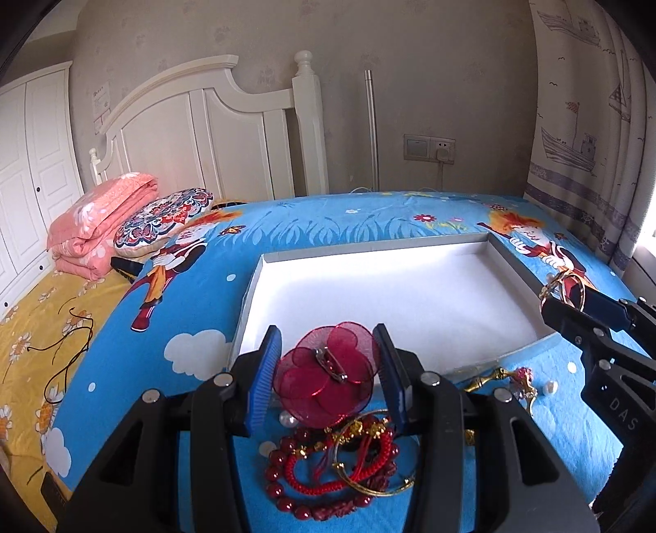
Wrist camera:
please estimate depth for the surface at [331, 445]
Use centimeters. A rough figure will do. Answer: 13 centimeters
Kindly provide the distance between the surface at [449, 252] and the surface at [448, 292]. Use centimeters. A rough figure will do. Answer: 7 centimeters
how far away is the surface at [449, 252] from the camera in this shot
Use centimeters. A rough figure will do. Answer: 28 centimeters
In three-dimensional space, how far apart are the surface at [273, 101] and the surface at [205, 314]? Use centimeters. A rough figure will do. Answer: 75 centimeters
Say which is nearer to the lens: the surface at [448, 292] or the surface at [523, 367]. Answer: the surface at [523, 367]
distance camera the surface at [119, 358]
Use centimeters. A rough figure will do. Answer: 20 centimeters
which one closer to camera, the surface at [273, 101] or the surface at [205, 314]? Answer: the surface at [205, 314]
